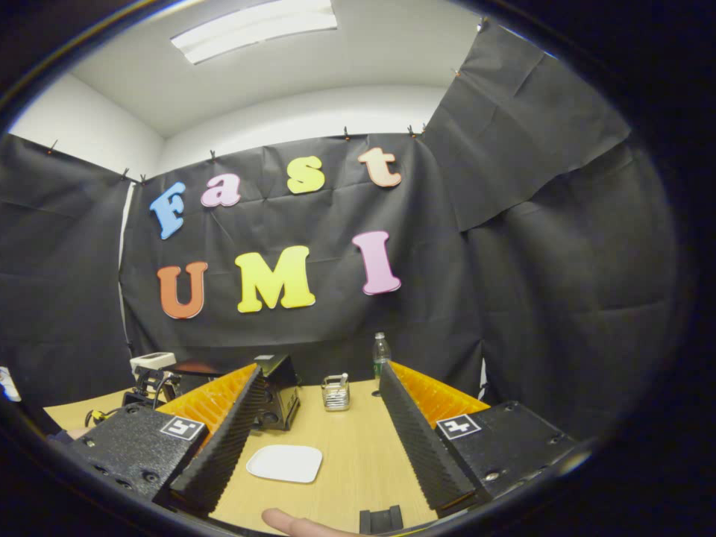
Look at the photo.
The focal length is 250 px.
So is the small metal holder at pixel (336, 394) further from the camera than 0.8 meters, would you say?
No.

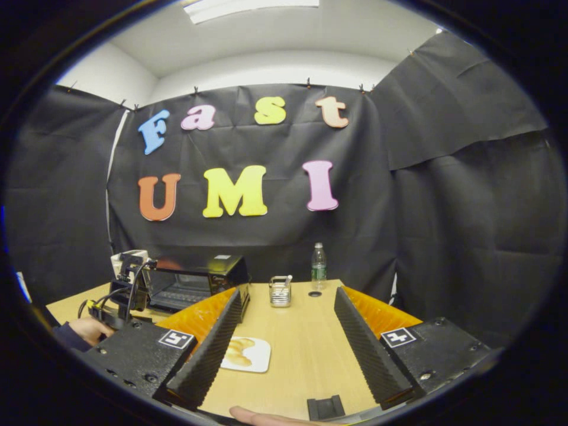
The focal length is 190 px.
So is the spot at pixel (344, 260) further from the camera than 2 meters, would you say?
No.

